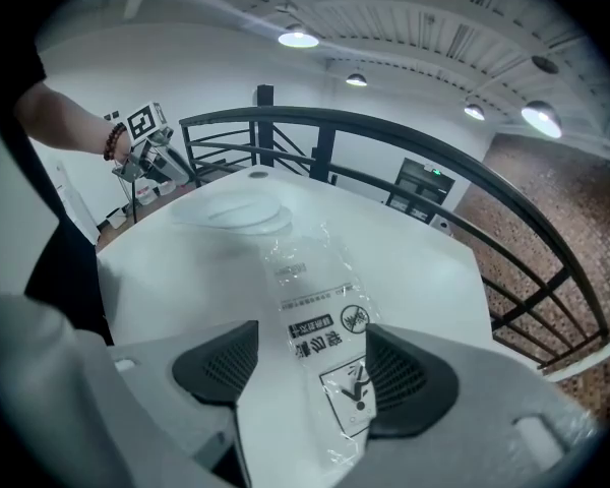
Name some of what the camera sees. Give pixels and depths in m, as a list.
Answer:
- bag (325, 312): 0.189 m

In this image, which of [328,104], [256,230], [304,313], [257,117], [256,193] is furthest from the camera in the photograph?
[328,104]

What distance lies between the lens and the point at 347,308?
7.66 inches

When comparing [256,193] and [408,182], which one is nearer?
[256,193]

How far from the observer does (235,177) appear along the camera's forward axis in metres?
0.470

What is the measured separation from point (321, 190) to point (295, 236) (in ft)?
0.705

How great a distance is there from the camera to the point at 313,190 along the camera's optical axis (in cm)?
43.2

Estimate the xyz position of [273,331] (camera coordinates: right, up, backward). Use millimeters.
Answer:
(-38, -105, -167)

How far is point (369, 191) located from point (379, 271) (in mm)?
4710

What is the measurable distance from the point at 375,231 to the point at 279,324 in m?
0.271

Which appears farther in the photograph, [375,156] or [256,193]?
[375,156]

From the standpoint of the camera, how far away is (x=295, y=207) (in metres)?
0.359

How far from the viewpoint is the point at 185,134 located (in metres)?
1.126

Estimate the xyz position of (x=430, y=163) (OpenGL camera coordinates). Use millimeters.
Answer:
(3931, 2588, -3705)

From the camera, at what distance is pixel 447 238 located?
0.339 metres

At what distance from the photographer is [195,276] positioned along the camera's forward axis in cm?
21.1

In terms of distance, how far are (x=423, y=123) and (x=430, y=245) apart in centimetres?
514.2

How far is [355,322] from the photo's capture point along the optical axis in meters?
0.181
